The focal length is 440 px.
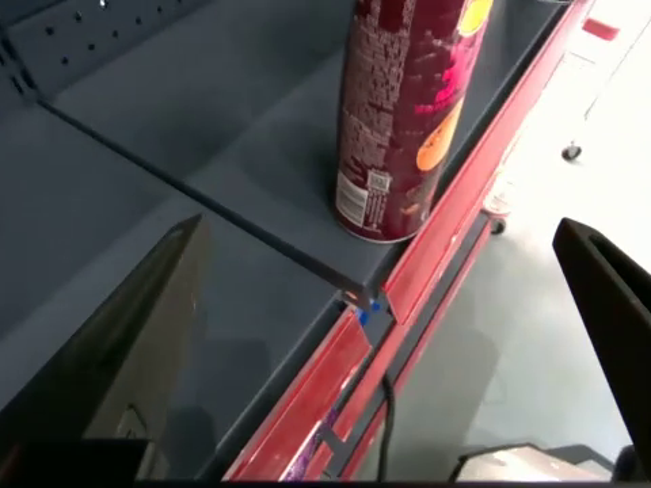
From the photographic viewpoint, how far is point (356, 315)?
264 millimetres

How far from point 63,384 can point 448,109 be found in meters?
0.188

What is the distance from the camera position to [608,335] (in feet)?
0.324

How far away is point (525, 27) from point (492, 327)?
948 millimetres

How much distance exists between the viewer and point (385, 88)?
7.90 inches

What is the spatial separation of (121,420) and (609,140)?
1950 millimetres

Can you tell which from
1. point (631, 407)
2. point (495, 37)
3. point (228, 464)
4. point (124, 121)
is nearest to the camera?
point (631, 407)

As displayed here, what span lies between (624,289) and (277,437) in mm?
182

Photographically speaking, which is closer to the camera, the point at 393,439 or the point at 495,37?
the point at 495,37

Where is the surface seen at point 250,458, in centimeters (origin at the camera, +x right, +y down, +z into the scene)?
(-3.6, 10.3, 21.5)

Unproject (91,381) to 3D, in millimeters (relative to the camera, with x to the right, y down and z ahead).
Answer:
(-38, 23, 76)

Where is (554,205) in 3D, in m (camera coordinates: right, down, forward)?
(0.781, -0.131, 1.494)

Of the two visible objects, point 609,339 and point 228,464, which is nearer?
point 609,339

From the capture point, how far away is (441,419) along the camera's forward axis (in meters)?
1.070

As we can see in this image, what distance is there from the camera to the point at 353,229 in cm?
28.4

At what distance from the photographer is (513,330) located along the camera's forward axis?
1.237m

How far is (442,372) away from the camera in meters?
1.140

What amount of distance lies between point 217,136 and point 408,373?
0.853 metres

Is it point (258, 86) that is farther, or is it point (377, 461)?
point (377, 461)

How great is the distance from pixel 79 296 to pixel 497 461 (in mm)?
895

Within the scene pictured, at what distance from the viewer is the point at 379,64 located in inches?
7.65

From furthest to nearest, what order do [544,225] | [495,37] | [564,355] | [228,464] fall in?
[544,225] → [564,355] → [495,37] → [228,464]

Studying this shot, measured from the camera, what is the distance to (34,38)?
1.099ft
